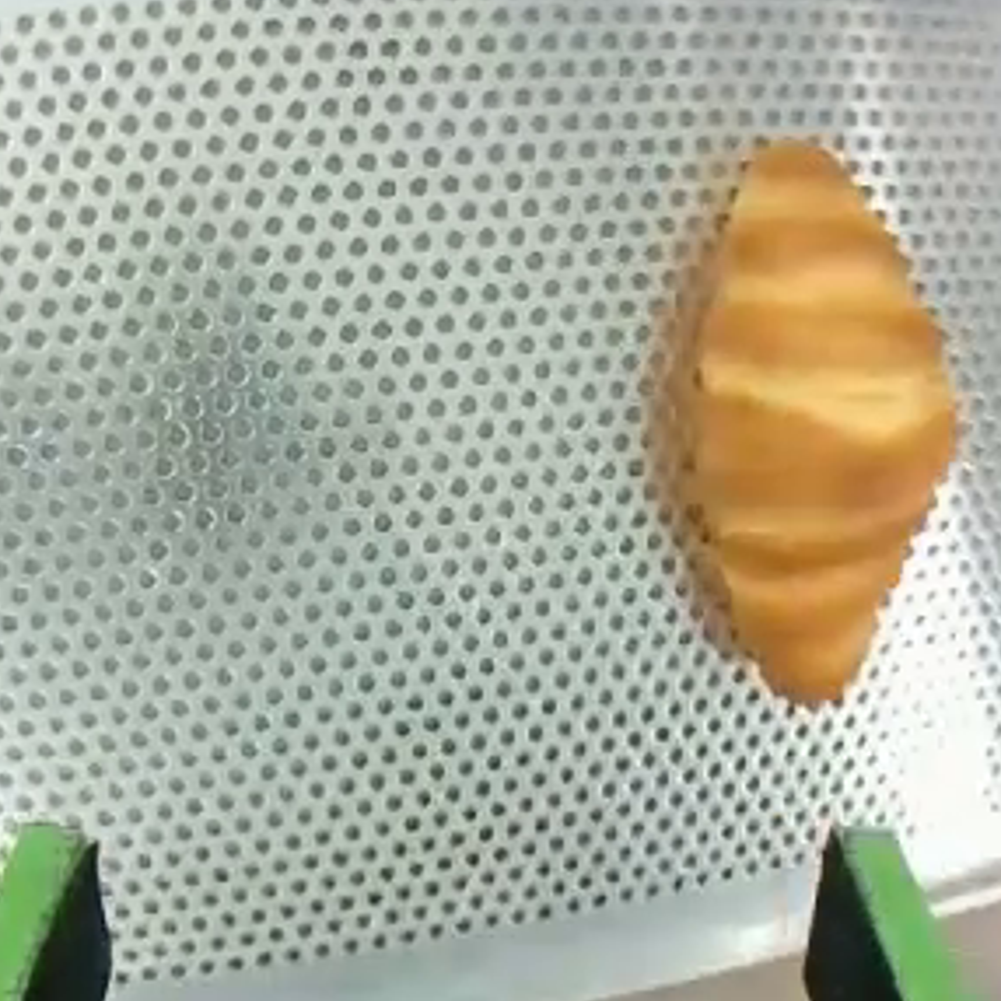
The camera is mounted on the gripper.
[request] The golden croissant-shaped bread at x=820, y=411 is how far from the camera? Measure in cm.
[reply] I'd estimate 29.3 cm.
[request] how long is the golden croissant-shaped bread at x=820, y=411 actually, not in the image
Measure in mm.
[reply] close to 143 mm
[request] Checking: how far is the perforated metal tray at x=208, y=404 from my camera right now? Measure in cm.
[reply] It's about 30.8 cm away.
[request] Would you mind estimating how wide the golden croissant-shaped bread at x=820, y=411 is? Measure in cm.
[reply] roughly 6.7 cm
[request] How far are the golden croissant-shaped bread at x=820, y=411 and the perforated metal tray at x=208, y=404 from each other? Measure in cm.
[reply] Somewhere around 14.8 cm.
